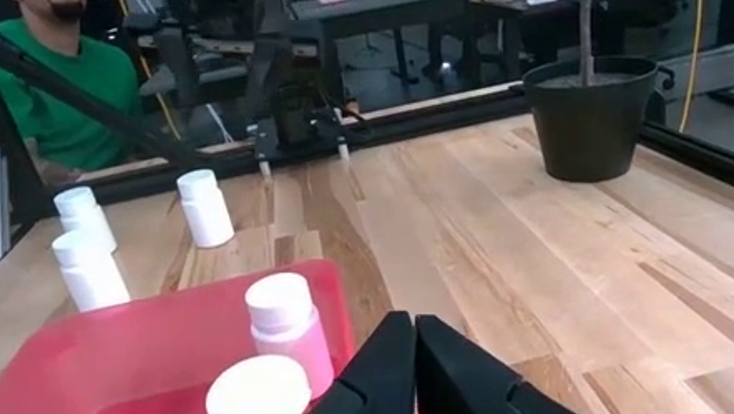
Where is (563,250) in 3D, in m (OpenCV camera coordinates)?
(0.158, 0.035, 0.427)

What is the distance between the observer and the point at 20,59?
26.26 inches

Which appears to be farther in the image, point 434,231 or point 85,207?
point 85,207

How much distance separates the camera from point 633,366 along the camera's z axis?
30.0cm

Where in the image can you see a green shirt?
(39, 98)

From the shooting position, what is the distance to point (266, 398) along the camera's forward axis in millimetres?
230

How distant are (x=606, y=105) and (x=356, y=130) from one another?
382 mm

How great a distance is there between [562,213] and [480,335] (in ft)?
0.62

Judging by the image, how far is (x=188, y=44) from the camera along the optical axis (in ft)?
1.69

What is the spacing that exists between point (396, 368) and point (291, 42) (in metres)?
0.47

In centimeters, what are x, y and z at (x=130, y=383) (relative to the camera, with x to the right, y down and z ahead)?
(-15.4, 11.5, 34.1)

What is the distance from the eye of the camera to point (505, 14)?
2.94 metres

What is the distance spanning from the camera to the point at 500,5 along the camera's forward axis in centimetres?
300.0

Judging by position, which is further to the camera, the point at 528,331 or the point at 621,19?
the point at 621,19

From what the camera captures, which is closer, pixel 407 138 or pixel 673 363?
pixel 673 363

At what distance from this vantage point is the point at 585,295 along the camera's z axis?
0.37 meters

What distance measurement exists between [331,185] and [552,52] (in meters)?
3.03

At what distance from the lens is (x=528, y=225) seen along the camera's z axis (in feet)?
1.57
